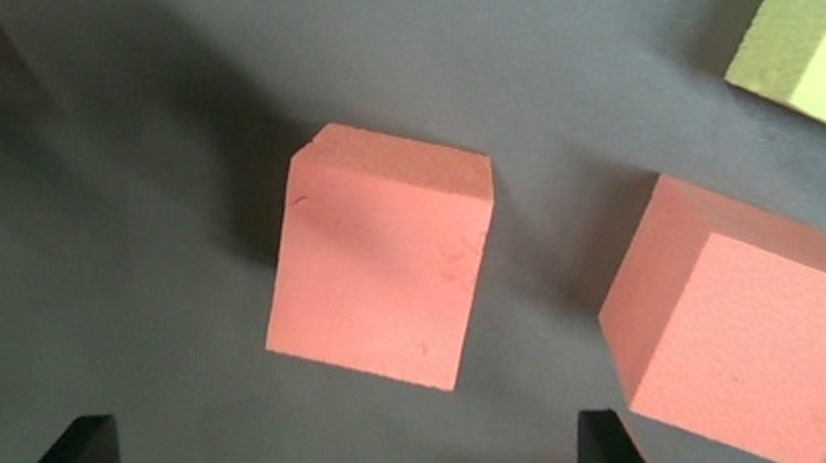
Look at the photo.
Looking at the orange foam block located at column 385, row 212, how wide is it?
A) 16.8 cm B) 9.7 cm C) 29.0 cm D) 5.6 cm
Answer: D
